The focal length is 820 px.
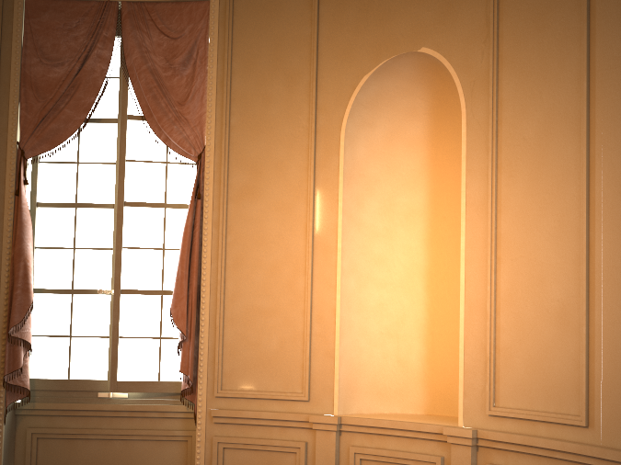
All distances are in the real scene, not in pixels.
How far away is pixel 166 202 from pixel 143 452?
70.0 inches

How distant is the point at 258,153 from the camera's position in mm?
5633

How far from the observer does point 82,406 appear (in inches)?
230

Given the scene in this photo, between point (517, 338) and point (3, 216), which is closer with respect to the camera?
point (517, 338)

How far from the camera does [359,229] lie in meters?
5.34

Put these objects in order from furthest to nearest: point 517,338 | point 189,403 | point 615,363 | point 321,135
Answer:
point 189,403
point 321,135
point 517,338
point 615,363

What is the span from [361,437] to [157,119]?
260cm

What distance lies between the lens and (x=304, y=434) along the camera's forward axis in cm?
520

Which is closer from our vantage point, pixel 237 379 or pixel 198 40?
pixel 237 379

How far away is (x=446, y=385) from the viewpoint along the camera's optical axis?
512 cm

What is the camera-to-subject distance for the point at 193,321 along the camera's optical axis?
219 inches

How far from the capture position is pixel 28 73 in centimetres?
600

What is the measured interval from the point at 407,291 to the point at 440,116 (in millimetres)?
1173

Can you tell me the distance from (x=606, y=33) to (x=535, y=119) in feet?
1.91

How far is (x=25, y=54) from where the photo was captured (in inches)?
237

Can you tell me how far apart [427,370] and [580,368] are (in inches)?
60.9

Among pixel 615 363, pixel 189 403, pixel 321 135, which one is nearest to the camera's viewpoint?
pixel 615 363

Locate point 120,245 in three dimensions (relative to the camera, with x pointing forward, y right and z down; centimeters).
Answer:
(590, -133, 10)

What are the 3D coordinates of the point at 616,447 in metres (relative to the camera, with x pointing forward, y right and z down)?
(3.52, 1.38, 0.97)

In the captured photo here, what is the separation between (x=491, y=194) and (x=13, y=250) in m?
3.29

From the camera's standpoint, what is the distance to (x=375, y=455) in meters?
4.86

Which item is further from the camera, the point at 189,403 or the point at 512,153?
the point at 189,403

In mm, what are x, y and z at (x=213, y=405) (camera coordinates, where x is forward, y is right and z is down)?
(5509, -647, 1167)
